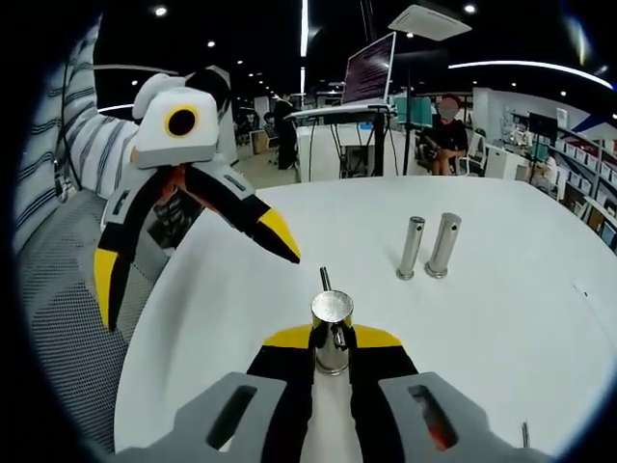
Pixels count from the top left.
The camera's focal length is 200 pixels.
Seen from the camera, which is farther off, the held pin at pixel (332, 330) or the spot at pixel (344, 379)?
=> spot at pixel (344, 379)
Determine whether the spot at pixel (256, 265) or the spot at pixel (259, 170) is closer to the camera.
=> spot at pixel (256, 265)
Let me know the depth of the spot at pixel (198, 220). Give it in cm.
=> 33.3
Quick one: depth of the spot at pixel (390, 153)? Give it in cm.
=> 182.7
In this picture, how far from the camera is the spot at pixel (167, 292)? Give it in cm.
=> 18.1
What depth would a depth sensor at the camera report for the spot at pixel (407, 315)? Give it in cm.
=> 15.1
